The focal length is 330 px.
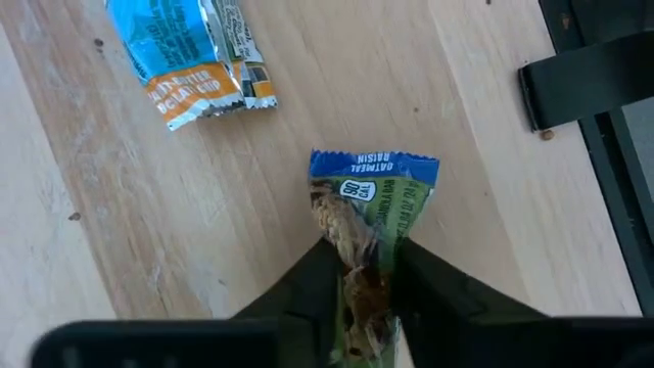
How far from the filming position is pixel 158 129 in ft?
0.376

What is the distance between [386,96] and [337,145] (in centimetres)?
2.6

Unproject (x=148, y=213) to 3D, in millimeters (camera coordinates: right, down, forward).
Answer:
(-63, 9, 114)

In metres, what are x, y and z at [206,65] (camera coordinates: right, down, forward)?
(-0.035, -0.034, 0.093)

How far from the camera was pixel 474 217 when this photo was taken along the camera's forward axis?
0.129 meters

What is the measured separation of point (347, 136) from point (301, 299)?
72mm

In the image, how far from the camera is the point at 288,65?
4.71 inches

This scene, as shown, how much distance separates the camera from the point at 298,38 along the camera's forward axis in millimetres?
120

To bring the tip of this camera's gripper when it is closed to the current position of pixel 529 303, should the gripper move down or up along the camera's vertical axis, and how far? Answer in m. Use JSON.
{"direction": "down", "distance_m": 0.028}

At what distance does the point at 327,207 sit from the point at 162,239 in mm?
62

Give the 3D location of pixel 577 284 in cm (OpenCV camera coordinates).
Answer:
(10.2, 4.0, 13.4)

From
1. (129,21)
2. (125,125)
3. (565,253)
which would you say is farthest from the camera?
(565,253)

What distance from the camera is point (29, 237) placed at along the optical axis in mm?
110

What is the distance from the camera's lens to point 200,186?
4.59 inches

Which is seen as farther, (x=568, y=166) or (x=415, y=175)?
(x=568, y=166)

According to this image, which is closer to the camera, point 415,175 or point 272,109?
point 415,175

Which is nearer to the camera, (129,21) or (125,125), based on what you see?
(129,21)

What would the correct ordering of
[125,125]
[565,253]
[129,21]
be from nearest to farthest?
[129,21] → [125,125] → [565,253]

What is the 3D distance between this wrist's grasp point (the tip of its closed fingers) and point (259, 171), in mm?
44

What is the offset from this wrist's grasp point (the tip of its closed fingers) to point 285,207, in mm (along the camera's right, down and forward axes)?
(-26, -12, 11)

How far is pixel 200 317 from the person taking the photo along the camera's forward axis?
117mm

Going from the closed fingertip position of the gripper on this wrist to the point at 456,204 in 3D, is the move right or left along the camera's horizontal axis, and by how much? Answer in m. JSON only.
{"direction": "right", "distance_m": 0.039}

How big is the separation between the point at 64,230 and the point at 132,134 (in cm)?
4.0

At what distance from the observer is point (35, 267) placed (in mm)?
110

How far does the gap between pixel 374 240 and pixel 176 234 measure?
0.071 meters

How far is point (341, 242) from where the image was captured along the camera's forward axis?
0.292 feet

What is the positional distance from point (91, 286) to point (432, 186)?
118 mm
